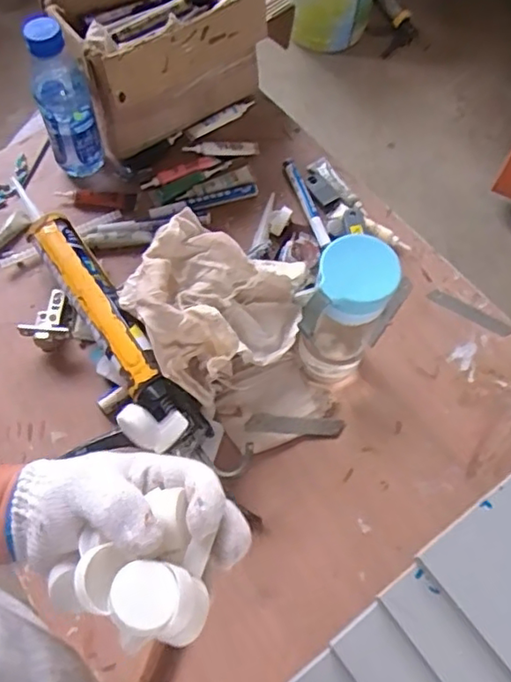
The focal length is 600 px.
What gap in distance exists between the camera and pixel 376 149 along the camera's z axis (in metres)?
1.864

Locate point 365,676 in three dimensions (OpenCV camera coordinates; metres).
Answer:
(0.088, 0.270, 0.504)

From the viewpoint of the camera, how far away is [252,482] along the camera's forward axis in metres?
0.627

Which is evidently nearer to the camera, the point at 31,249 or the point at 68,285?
the point at 68,285

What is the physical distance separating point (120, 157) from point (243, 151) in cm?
17.4

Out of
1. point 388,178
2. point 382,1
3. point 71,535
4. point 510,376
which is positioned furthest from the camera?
point 382,1

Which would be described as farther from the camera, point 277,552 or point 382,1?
point 382,1

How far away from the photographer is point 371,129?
1881 mm

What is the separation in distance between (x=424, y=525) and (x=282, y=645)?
7.06 inches

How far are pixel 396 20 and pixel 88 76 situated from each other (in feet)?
5.865

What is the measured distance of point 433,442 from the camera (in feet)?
2.159

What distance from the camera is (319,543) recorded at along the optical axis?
1.996ft

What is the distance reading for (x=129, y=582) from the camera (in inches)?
12.93

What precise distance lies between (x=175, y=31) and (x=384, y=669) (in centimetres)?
67.7

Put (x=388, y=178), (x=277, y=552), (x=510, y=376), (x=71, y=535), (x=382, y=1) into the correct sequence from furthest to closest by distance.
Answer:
(x=382, y=1)
(x=388, y=178)
(x=510, y=376)
(x=277, y=552)
(x=71, y=535)

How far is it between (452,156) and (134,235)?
1378mm

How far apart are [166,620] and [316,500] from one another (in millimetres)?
325

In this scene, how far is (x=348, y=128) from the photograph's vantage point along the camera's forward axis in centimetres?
188.2

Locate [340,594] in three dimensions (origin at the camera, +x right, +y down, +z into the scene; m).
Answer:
(0.080, 0.241, 0.589)

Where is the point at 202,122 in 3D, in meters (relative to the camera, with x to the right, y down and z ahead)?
(-0.077, -0.314, 0.841)

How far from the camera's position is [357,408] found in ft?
2.198

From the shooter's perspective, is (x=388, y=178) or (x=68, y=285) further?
(x=388, y=178)

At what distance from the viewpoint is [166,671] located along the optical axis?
21.79 inches
